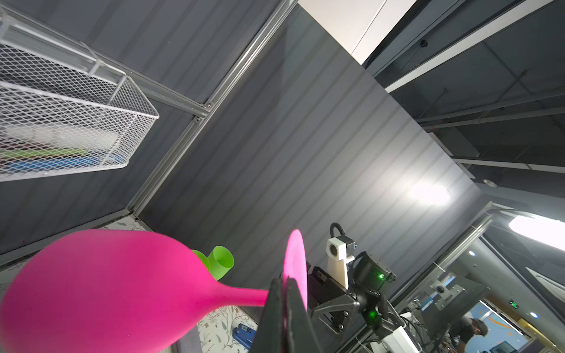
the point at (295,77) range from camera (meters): 0.707
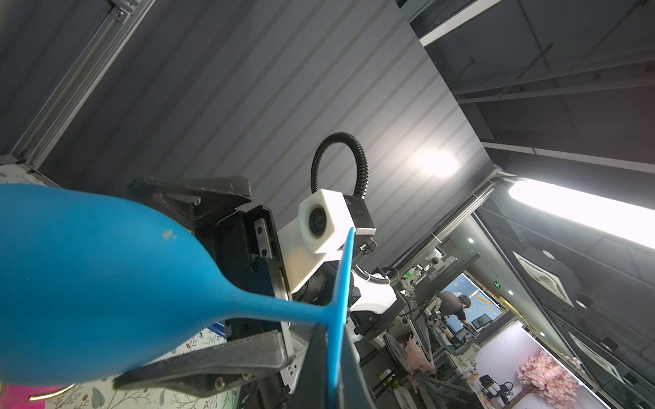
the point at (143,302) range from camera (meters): 0.086
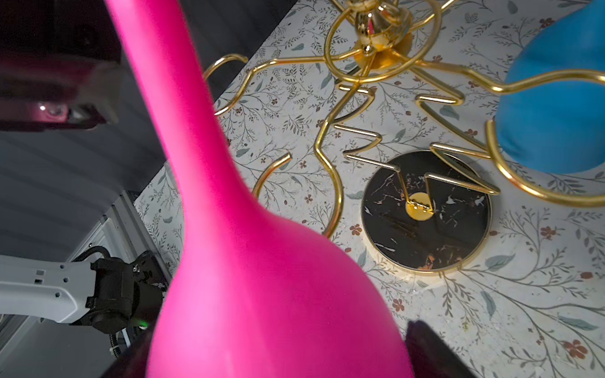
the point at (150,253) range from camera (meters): 0.596
